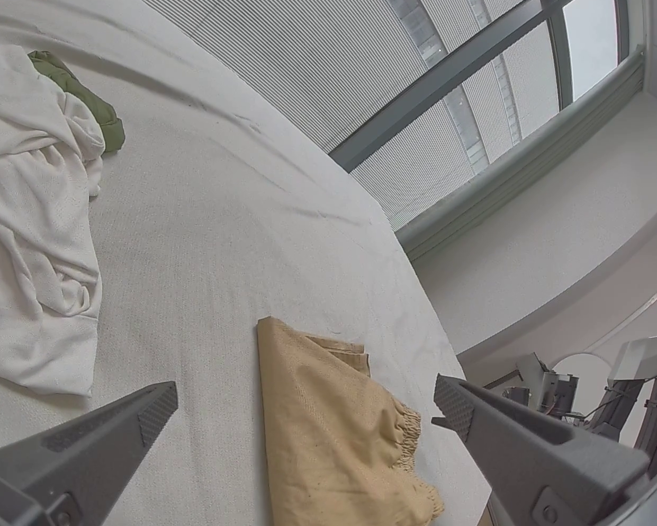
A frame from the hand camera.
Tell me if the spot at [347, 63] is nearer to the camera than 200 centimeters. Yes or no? Yes.
